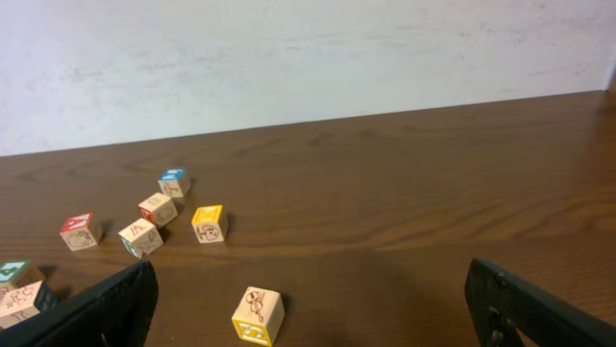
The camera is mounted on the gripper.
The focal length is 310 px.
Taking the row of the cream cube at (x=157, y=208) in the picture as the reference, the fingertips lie below it.
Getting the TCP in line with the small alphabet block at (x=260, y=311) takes 36 mm left and 129 mm down.
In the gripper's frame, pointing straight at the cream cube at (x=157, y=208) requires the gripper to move down.
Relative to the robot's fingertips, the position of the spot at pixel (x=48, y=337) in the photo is lower.
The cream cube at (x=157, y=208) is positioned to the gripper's left.
